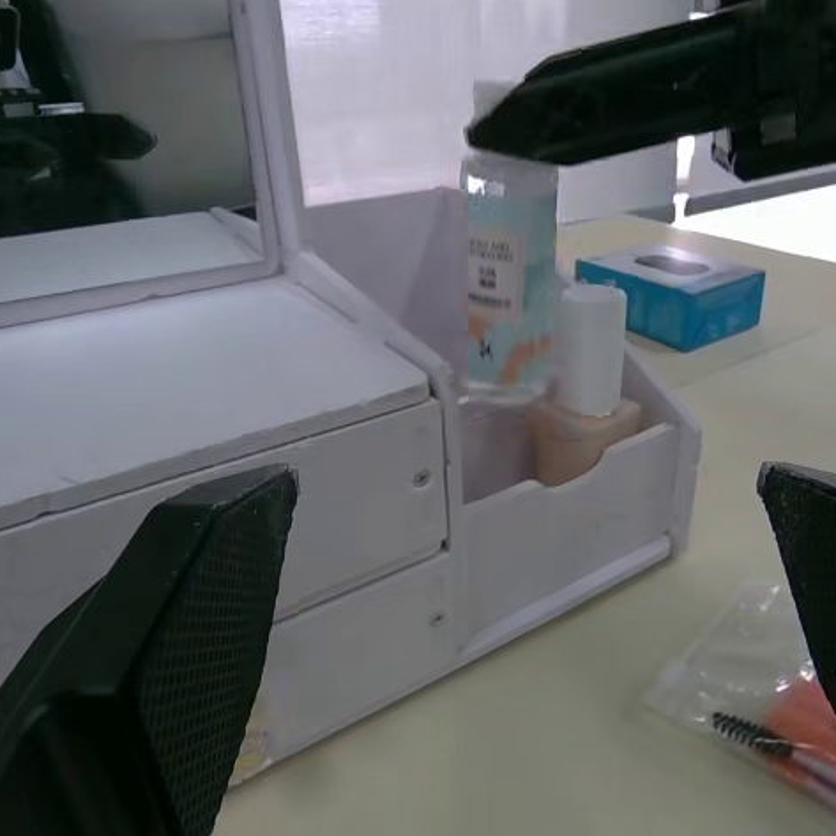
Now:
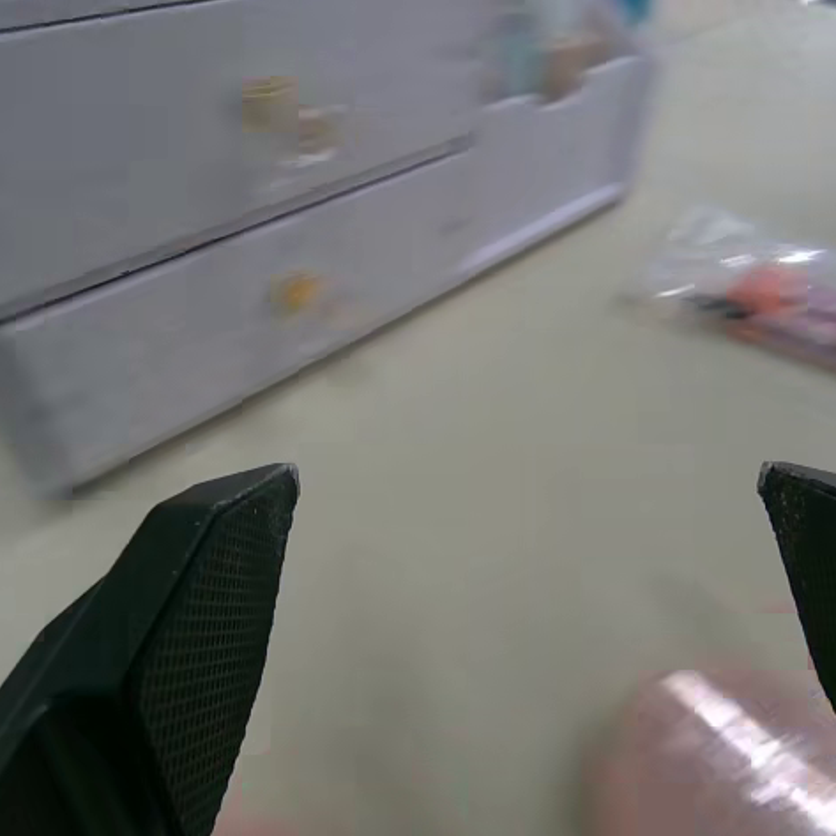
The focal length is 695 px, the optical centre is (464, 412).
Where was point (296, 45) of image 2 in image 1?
hidden
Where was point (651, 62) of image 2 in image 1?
[686, 430]
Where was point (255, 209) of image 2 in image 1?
hidden
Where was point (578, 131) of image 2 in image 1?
[601, 504]
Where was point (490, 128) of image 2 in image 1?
[482, 521]
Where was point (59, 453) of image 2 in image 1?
out of view
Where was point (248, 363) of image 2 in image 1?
hidden
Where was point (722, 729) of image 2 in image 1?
out of view
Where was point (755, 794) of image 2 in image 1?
out of view
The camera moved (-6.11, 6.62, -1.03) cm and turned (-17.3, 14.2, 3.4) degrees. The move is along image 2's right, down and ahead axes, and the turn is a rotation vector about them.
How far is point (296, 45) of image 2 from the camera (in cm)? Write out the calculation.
In image 1: hidden, so can't triangulate
Depth by eye ≈ 16.8 cm
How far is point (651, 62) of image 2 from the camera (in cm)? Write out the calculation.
In image 1: (686, 430)
Lens distortion: small
With the camera's turn undone = (686, 430) rotated by (17.3, -14.2, -3.4) degrees = (505, 210)
Parallax in y = 210 - 62 = 148 px
Pixels from centre = 210 - 412 = -202 px
Depth = (focal length × move down - pixels from centre × move ahead) / parallax = (695 × 6.62 - (-202) × (-1.03)) / 148 = (4600.9 - 208.06) / 148 = 4392.84 / 148 = 29.7 cm
